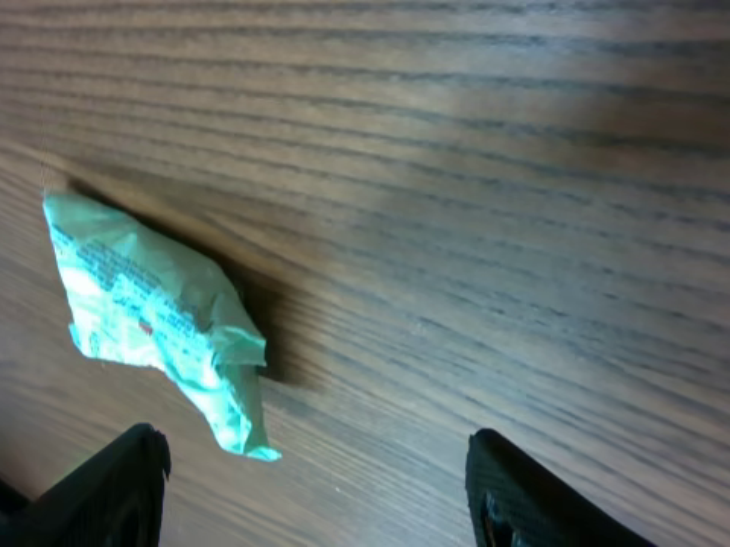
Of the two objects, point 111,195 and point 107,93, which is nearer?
point 107,93

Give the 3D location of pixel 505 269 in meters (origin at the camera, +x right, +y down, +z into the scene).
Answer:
(0.039, -0.001, 0.140)

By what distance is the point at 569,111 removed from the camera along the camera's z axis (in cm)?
11.6

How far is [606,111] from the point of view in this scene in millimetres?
113

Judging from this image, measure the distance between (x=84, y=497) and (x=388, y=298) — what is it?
0.360ft

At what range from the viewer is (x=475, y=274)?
144 mm

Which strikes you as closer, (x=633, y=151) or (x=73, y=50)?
(x=633, y=151)

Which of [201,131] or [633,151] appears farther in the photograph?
[201,131]

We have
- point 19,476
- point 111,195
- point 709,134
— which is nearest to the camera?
point 709,134

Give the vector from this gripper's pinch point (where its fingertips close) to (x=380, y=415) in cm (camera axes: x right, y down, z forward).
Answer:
(1.3, 1.9, 9.2)

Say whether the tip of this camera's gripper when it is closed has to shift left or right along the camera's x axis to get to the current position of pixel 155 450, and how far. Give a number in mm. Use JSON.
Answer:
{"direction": "left", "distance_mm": 29}

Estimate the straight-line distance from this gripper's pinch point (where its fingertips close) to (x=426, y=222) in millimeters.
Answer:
73

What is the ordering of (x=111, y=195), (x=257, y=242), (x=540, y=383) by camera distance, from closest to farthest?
(x=540, y=383) < (x=257, y=242) < (x=111, y=195)

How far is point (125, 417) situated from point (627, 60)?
28.8cm

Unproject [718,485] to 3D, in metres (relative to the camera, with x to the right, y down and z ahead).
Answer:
(0.098, 0.059, 0.144)

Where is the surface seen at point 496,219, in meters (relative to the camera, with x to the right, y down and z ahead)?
(0.035, -0.014, 0.134)

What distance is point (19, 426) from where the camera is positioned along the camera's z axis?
0.360 m

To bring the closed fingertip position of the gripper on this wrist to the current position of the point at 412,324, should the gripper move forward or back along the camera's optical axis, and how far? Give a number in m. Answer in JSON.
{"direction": "forward", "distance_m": 0.067}

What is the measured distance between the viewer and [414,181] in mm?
139

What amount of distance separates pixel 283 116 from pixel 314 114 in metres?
0.010

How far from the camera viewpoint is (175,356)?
168 mm

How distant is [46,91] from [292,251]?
4.65 inches

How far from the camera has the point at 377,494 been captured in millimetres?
211

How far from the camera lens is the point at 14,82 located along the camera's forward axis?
186 millimetres

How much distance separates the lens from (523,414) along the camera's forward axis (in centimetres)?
16.0

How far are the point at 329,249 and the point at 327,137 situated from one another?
37mm
